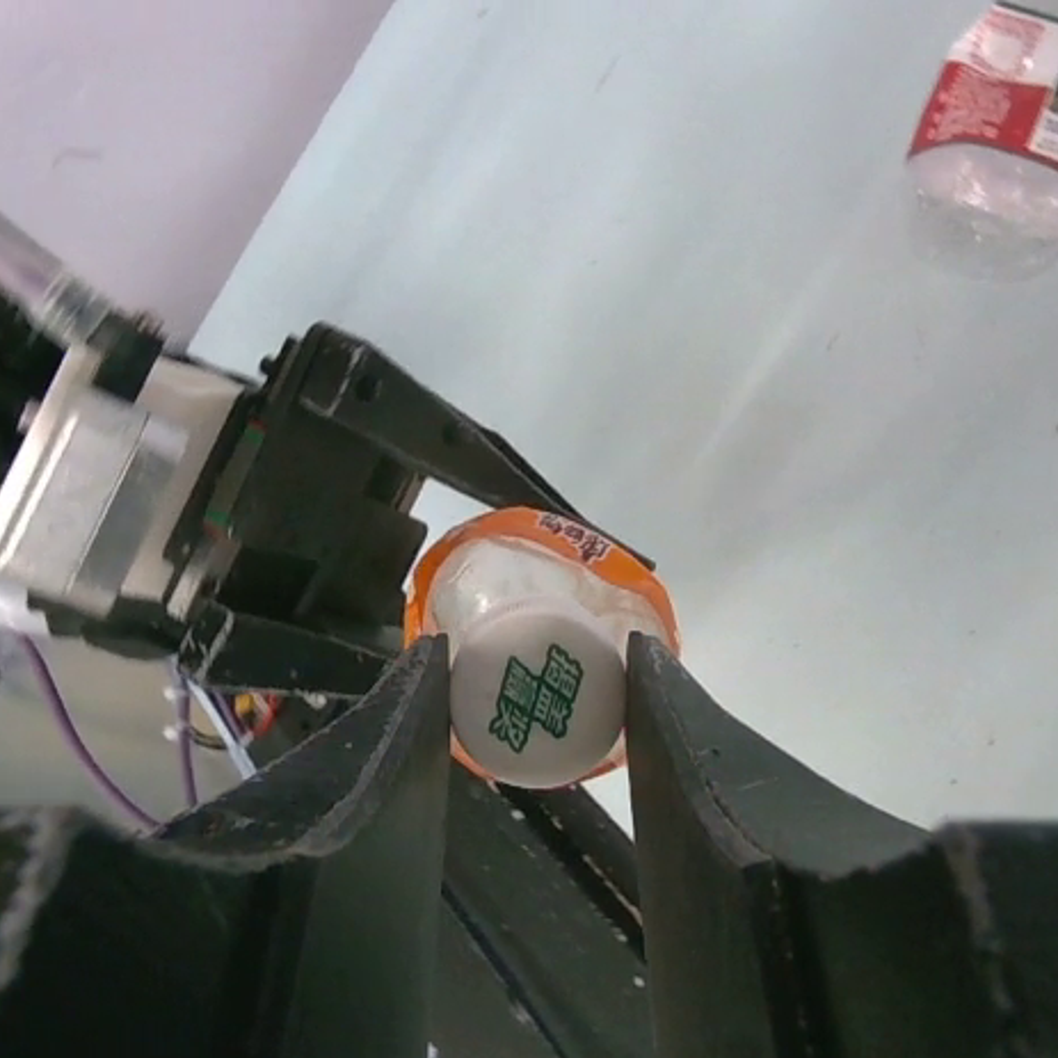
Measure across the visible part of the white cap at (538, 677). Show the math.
Physical size ≈ 2.9 cm
Edge pixels: (538, 599), (538, 787)
Apparent size = 787 - 599 = 188 px
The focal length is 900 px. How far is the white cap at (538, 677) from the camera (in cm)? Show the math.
Distance from the camera = focal length × physical size / apparent size = 900 × 2.9 / 188 = 13.9 cm
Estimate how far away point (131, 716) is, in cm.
65.4
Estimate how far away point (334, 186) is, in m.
0.662
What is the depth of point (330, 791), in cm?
8.4
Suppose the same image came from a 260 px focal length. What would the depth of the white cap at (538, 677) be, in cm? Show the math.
Distance from the camera = focal length × physical size / apparent size = 260 × 2.9 / 188 = 4.0 cm
